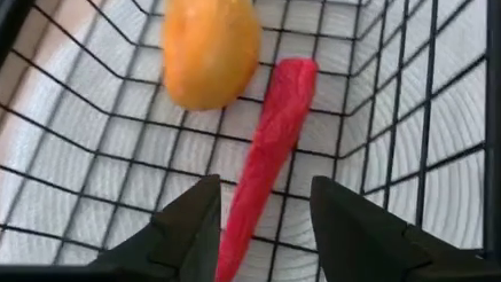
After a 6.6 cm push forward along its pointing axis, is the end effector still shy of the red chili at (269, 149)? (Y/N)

Y

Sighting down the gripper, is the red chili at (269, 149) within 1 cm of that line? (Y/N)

N

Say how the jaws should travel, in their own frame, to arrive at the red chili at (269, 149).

0.7 cm right, 2.8 cm down, 9.8 cm forward

